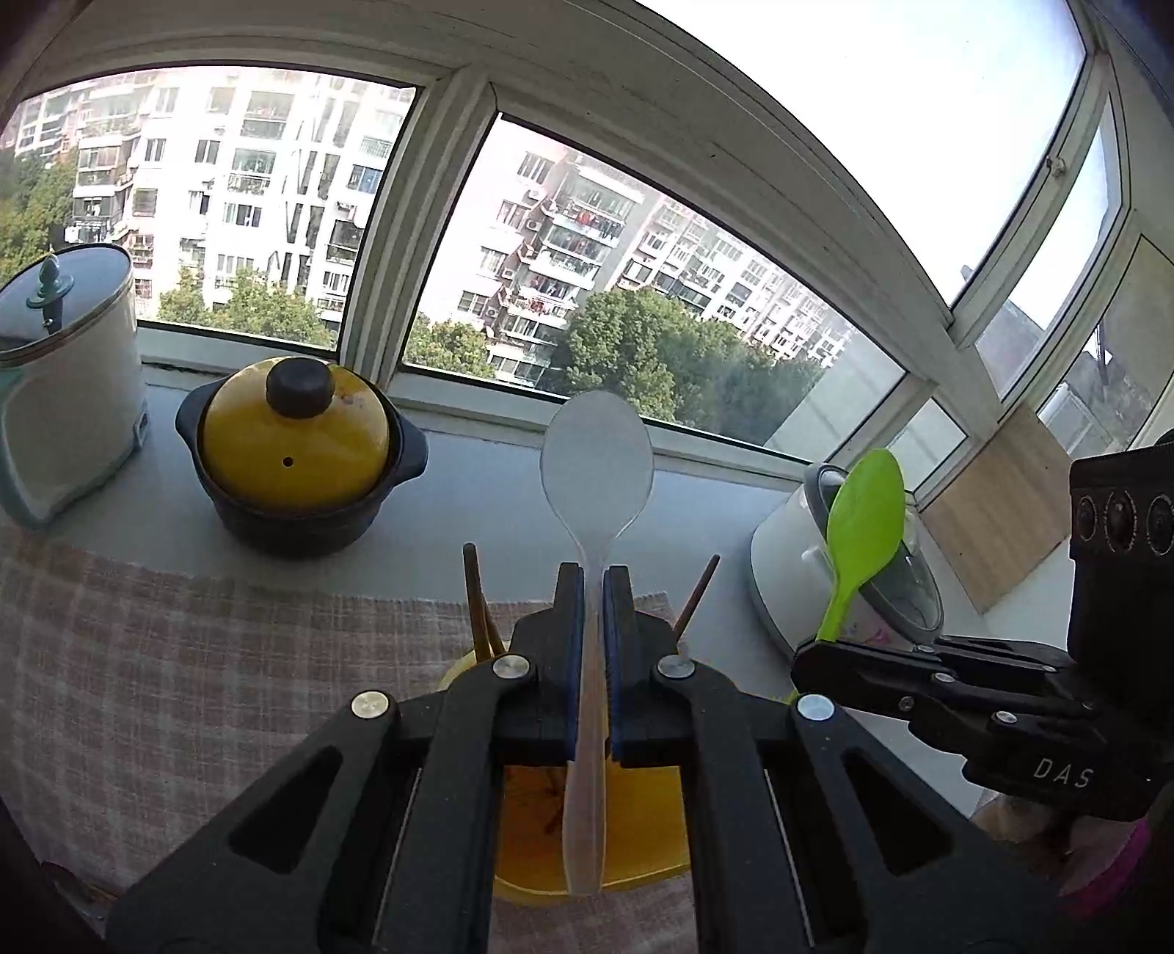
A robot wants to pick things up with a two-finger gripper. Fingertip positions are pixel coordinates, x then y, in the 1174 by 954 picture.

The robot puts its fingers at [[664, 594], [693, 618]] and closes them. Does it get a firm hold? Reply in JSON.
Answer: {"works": true}

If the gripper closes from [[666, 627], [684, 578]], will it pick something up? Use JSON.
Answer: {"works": false, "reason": "too_narrow"}

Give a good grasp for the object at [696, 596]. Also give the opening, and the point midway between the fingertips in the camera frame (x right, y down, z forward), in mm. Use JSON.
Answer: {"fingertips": [[666, 591], [696, 617]], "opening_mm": 27, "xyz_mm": [59, 91, 278]}

